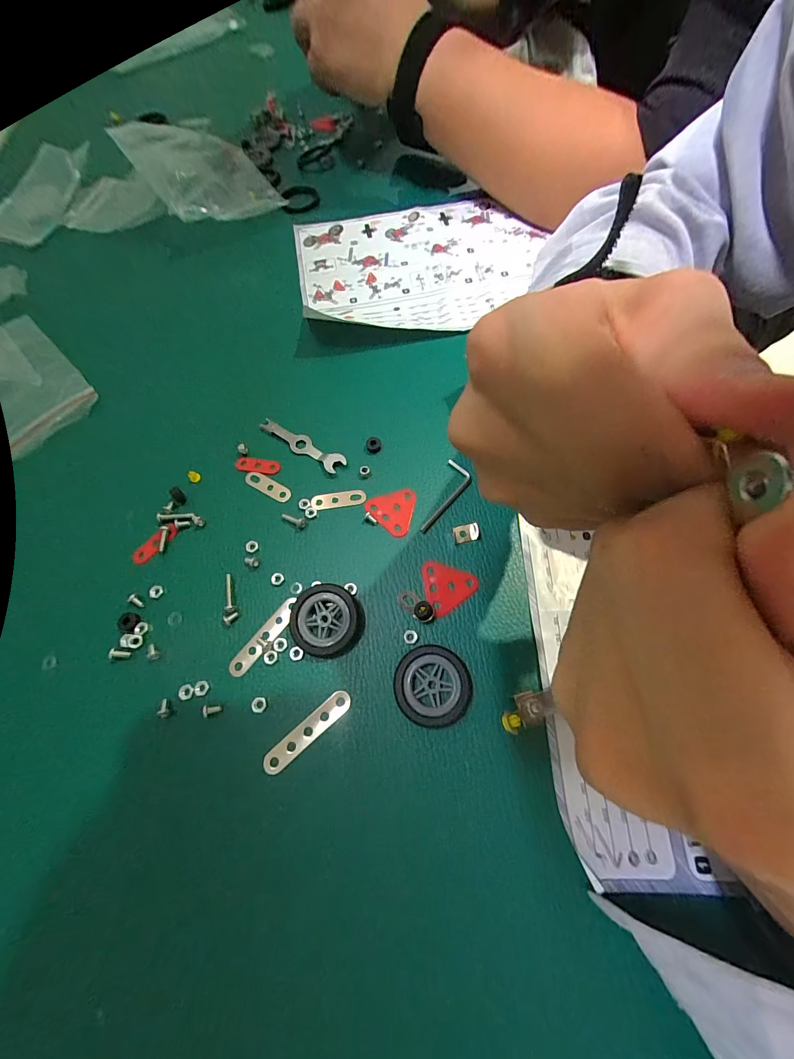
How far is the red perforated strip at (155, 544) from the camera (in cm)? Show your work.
Edge pixels: (134, 564), (175, 526)
Real size across the line of sight ≈ 3.4 cm
Size in pixels = √((175 − 134)² + (564 − 526)²) = 56 px
Focal length ≈ 370 px
Distance from the camera = focal length × real size / size in pixels = 370 × 3.4 / 56 = 22.5 cm
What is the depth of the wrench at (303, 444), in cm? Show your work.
Edge pixels: (261, 423), (341, 467)
Real size across the line of sight ≈ 6.0 cm
Size in pixels = √((341 − 261)² + (467 − 423)²) = 91 px
Distance from the camera = focal length × real size / size in pixels = 370 × 6.0 / 91 = 24.4 cm
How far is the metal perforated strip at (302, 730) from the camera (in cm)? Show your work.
Edge pixels: (264, 772), (349, 694)
Real size across the line of sight ≈ 5.6 cm
Size in pixels = √((349 − 264)² + (772 − 694)²) = 115 px
Distance from the camera = focal length × real size / size in pixels = 370 × 5.6 / 115 = 18.0 cm
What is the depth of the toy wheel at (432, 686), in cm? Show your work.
Edge pixels: (432, 644), (432, 729)
Real size across the line of sight ≈ 4.2 cm
Size in pixels = 729 − 644 = 85 px
Distance from the camera = focal length × real size / size in pixels = 370 × 4.2 / 85 = 18.3 cm
